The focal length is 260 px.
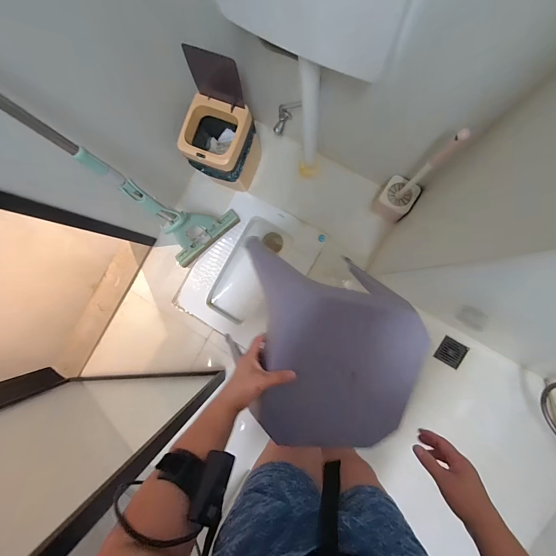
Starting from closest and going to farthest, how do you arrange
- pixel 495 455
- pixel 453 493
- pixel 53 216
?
pixel 453 493
pixel 53 216
pixel 495 455

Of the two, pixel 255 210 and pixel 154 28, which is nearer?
pixel 154 28

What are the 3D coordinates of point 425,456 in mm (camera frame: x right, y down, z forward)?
(229, 277, 409)

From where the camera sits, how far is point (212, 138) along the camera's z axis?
3.338 ft

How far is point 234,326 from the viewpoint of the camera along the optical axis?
1170mm

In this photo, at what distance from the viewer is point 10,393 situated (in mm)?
1131

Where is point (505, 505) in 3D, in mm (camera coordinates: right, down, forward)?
(804, 801, 934)

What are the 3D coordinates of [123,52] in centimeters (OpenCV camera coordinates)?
(-47.2, -68.9, 80.7)

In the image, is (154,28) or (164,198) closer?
(154,28)

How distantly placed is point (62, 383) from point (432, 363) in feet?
5.276

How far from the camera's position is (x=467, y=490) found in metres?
0.366

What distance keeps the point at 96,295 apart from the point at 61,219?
0.506 meters

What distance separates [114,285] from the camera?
1211 millimetres

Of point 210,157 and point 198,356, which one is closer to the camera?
point 210,157

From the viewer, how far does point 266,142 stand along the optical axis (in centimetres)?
107.9

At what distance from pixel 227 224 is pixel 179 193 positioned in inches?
10.07

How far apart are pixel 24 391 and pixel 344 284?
1439 mm

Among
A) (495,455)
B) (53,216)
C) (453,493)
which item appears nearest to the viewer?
(453,493)

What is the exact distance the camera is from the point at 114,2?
0.732 m

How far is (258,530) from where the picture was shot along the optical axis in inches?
16.46

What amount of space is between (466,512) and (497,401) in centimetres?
89.5

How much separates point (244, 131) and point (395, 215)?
2.021 feet

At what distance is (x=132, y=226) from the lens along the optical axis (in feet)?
3.457
